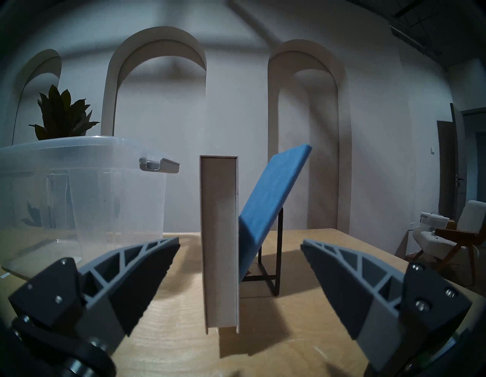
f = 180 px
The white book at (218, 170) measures 3.0 centimetres across.
